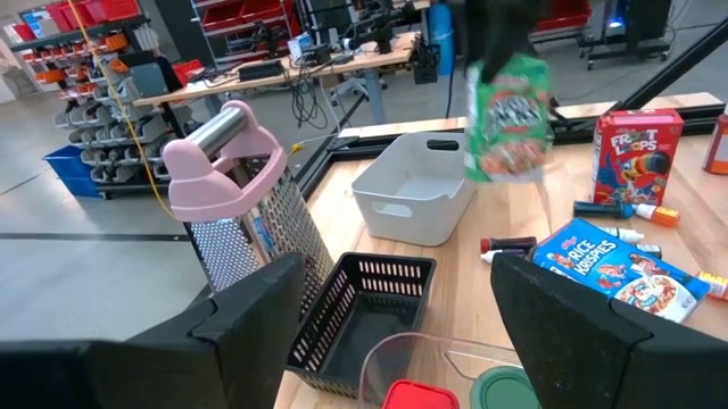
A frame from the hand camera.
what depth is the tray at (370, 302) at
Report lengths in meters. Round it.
Around 0.43 m
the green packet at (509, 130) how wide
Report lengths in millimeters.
Around 78 mm
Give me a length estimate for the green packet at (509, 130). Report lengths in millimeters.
Around 123 mm
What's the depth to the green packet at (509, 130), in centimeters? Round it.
Around 39 cm
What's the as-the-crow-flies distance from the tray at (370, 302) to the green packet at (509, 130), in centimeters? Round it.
Around 25 cm
